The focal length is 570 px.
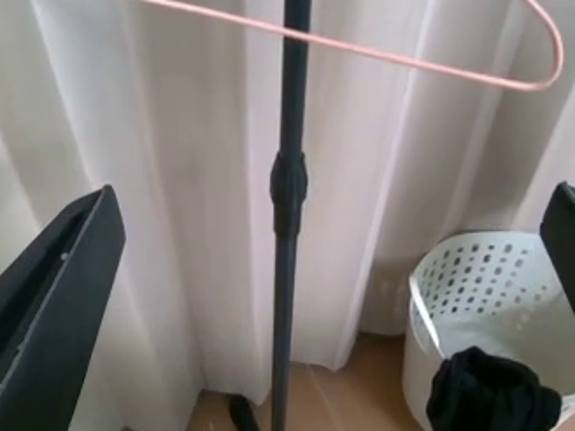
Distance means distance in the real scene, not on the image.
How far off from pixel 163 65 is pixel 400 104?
1.038 ft

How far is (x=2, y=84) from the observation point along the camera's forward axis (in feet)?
1.875

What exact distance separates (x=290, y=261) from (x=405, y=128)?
0.408 m

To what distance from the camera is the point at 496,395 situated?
913 mm

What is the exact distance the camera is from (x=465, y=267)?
1.245m

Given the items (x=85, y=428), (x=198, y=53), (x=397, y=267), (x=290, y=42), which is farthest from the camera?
(x=397, y=267)

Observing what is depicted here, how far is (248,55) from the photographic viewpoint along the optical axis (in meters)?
0.615

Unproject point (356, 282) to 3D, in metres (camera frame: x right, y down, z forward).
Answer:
(0.125, 0.124, 1.060)

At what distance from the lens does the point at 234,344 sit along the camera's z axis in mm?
1057

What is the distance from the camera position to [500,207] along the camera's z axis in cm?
114.6

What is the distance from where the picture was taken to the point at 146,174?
744 mm

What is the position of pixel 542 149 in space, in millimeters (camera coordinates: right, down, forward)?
(459, -119, 1036)

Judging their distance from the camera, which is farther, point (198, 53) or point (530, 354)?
point (530, 354)

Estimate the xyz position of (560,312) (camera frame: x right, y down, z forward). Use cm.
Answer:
(58.4, 20.9, 122.5)

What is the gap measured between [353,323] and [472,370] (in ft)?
0.931

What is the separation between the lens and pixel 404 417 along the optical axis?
4.064 feet

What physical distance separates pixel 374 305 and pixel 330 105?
0.601m

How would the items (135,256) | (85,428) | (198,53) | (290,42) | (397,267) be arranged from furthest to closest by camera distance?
(397,267), (85,428), (135,256), (198,53), (290,42)

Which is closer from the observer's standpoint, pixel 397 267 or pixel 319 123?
pixel 319 123

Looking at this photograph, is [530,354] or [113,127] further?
[530,354]

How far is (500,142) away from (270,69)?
52.5 cm

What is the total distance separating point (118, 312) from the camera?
0.828 m

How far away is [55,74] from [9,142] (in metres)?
0.148
